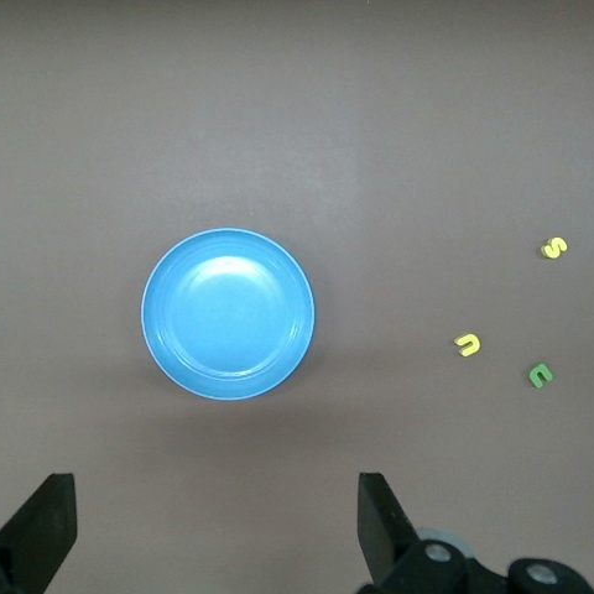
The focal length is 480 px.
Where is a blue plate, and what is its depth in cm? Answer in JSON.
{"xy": [227, 309], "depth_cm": 56.7}
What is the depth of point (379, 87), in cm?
54.7
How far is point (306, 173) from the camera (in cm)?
55.7
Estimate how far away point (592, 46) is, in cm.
53.9
